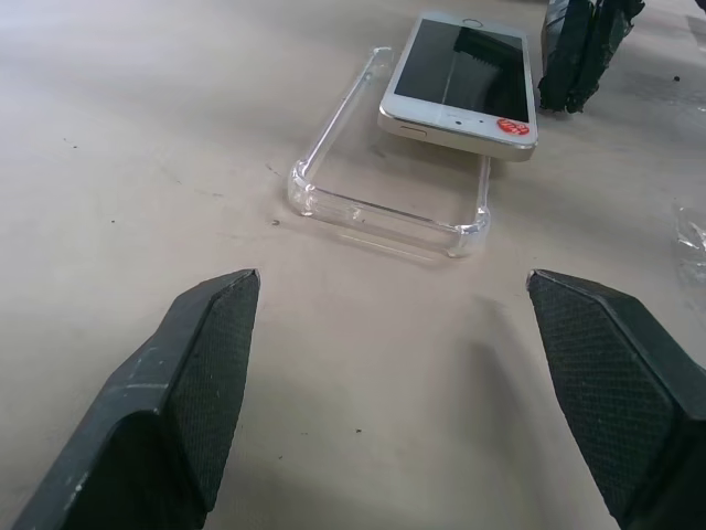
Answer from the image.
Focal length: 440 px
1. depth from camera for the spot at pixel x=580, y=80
18.2 centimetres.
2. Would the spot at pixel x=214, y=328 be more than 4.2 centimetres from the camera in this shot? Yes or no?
Yes.
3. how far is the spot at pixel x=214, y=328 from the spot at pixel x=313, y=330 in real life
3.6 centimetres.
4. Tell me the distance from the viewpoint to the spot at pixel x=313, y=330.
10.7 centimetres.
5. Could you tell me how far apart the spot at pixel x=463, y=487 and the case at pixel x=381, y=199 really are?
8.7 centimetres.
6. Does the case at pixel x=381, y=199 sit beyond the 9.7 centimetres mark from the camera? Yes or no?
Yes.
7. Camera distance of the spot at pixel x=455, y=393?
10.0 centimetres.
